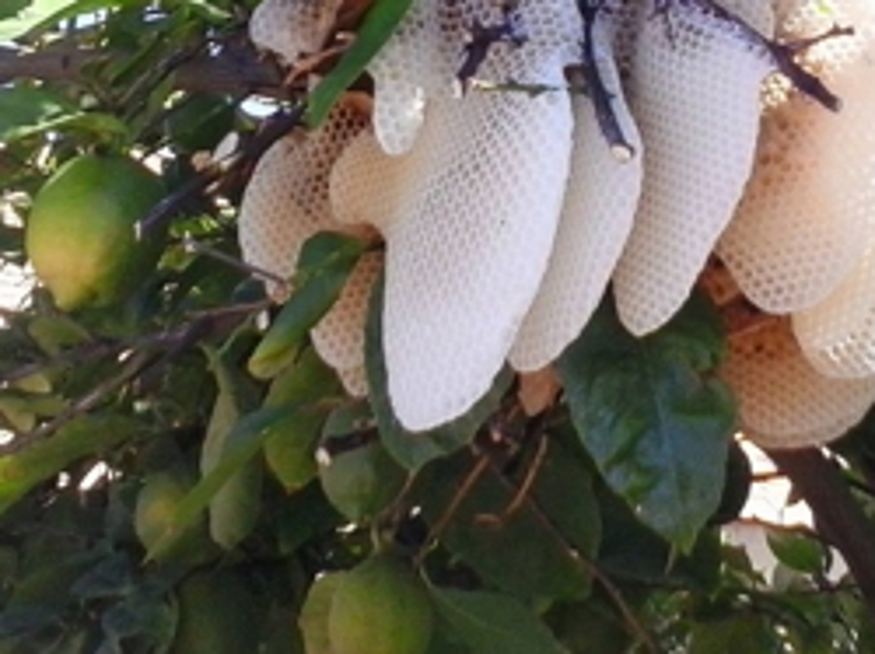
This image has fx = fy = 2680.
**Set the gripper width for the green lemon located at [92, 232]: how wide is it? No need to be exact.**
57 millimetres.

**How wide does the hand have to open to take the green leaf located at [656, 417]? No need to be exact.**
60 millimetres.

**Before I go further, how long is the green leaf located at [656, 417]? No need to be exact.**
99 millimetres.

